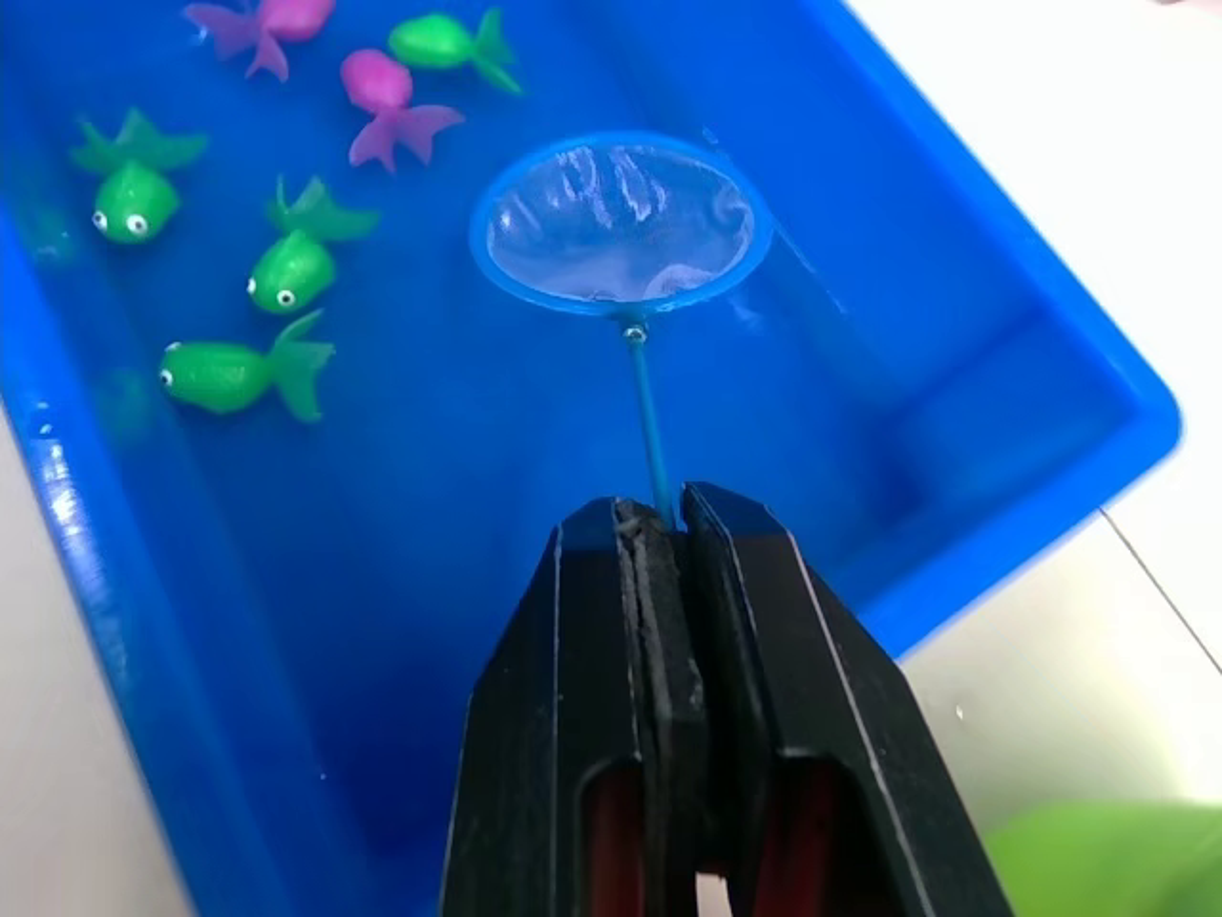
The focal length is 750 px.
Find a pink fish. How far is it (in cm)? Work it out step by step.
Pixel: (375, 81)
Opposite edges: (344, 86), (430, 159)
Apparent size = sqrt((430 - 344)^2 + (159 - 86)^2) = 113 px
Physical size: about 3.4 cm
Distance = focal length * physical size / apparent size = 750 * 3.4 / 113 = 22.6 cm
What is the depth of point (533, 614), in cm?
6.8
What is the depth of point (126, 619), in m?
0.110
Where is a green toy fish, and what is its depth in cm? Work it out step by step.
Pixel: (138, 201)
Opposite edges: (70, 154), (179, 197)
Apparent size = sqrt((179 - 70)^2 + (197 - 154)^2) = 117 px
Physical size: about 3.2 cm
Distance = focal length * physical size / apparent size = 750 * 3.2 / 117 = 20.5 cm
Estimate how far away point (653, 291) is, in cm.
18.1
